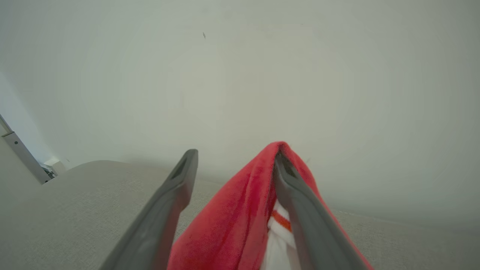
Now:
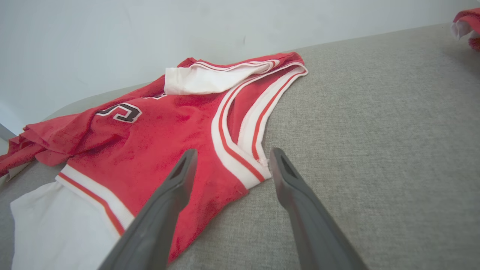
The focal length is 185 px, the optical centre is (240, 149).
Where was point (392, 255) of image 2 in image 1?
out of view
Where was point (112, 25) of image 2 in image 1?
[174, 103]
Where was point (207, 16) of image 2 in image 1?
[283, 125]
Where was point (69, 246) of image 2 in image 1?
out of view
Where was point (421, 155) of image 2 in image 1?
out of view
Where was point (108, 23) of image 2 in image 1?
[170, 101]
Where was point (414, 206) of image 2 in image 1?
out of view
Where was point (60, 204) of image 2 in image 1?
out of view
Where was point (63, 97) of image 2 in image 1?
[103, 147]
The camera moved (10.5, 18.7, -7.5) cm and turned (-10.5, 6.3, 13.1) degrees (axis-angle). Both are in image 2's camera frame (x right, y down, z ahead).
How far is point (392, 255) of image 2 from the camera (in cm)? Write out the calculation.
Same point in image 1: out of view, so can't triangulate
Depth ≈ 8.3 cm
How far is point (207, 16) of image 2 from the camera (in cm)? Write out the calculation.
Same point in image 1: (283, 125)
Lens distortion: small
With the camera's turn undone = (283, 125) rotated by (10.5, -6.3, -13.1) degrees = (253, 83)
Shift in y = 83 - 16 = 67 px
Pixels from centre = 83 - 149 = -66 px
Depth = (focal length × move down - pixels from centre × move ahead) / shift = (185 × 18.7 - (-66) × (-7.5)) / 67 = (3459.5 - 495) / 67 = 2964.5 / 67 = 44.2 cm
